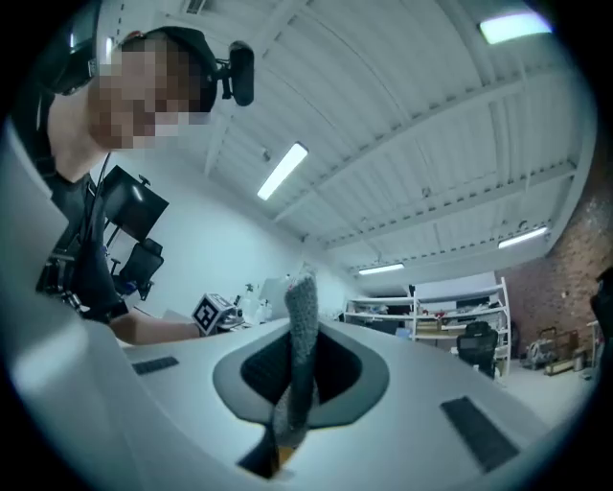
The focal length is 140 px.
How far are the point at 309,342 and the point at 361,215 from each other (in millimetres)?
2908

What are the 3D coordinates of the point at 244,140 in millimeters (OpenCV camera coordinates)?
(-946, -1641, 1868)

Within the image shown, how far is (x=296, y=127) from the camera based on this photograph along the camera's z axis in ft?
5.271

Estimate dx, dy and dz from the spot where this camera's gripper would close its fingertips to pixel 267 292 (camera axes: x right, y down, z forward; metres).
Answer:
(-0.740, 0.884, 2.632)

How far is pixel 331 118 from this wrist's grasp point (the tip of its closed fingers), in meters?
2.113

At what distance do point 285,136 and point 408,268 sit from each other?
4.435m

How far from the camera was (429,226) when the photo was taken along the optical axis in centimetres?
237.2

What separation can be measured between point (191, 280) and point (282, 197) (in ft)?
7.568

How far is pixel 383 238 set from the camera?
10.106 ft

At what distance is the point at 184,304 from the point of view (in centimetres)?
194.7

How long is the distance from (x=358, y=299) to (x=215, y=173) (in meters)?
4.750

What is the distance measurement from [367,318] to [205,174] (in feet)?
16.696

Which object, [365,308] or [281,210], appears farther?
[365,308]

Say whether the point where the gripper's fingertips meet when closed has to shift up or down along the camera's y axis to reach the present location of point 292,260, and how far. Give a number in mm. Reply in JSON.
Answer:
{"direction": "down", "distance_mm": 304}

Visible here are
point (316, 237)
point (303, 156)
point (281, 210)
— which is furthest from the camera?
point (316, 237)

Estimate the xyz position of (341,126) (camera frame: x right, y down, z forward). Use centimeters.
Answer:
(45.1, -149.6, 148.0)

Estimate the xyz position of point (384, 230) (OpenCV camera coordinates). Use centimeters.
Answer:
(161.1, -30.6, 272.2)

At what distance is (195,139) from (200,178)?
0.802m

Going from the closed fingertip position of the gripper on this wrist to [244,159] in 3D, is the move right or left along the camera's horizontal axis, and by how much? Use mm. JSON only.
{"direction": "left", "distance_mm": 1043}

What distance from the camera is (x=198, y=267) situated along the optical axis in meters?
2.213

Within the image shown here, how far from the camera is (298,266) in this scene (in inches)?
139.67

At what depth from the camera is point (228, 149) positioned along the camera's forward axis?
2.034 metres

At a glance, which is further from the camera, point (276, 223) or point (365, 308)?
point (365, 308)

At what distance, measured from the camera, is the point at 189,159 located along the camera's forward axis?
2233 mm

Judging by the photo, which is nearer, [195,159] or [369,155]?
[369,155]

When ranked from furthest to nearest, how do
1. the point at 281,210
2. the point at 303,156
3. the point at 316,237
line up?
the point at 316,237 → the point at 281,210 → the point at 303,156

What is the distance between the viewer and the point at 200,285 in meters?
2.184
